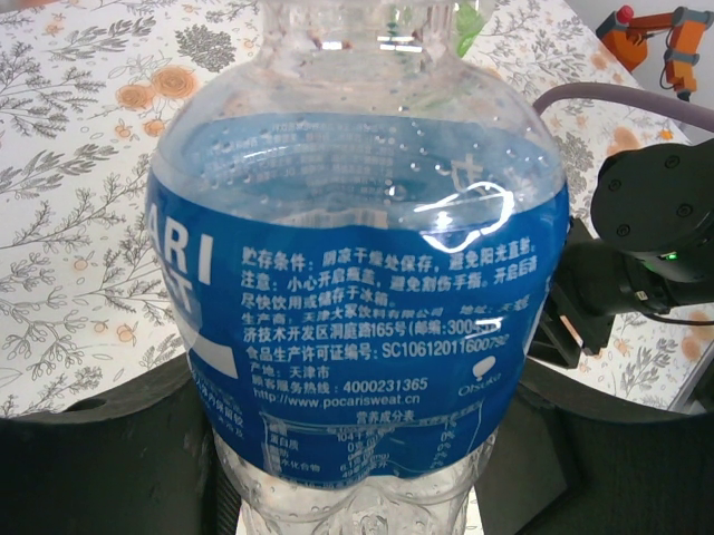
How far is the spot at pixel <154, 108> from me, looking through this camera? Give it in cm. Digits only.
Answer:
41.5
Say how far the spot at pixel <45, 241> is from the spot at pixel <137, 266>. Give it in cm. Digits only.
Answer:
7.3
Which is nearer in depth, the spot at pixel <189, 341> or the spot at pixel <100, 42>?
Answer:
spot at pixel <189, 341>
